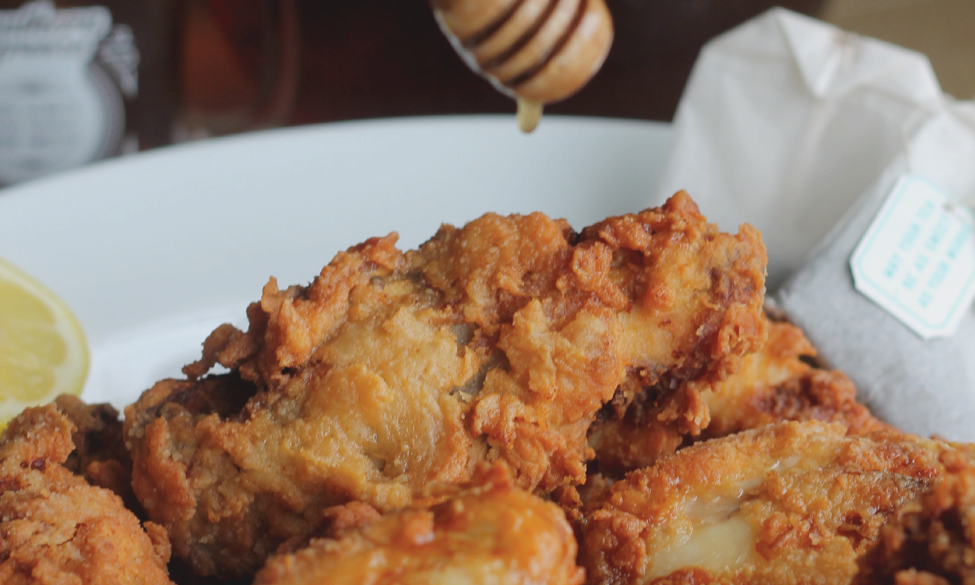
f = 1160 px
**Question:** Find the depth of the fried chicken piece at (x=437, y=368). A rough figure will do.
**Answer:** 188 millimetres.

**Question:** Range to the spot at pixel (x=565, y=323)? A rough figure will do.
**Answer:** 191 millimetres.

**Question:** How far does the spot at pixel (x=261, y=359) lie from the point of view of this shot? A rough figure will do.
**Answer:** 192 millimetres.

**Question:** From the camera, how far is the spot at pixel (x=719, y=359)? A rough figure will do.
**Answer:** 195 millimetres.

**Question:** Distance of the spot at pixel (x=938, y=414) from camera < 400 millimetres? (Y/N)
**Answer:** Y.

**Question:** Between the fried chicken piece at (x=437, y=368) and the spot at pixel (x=565, y=323), what's the distance? A rough figure will do.
**Answer:** 22 millimetres.

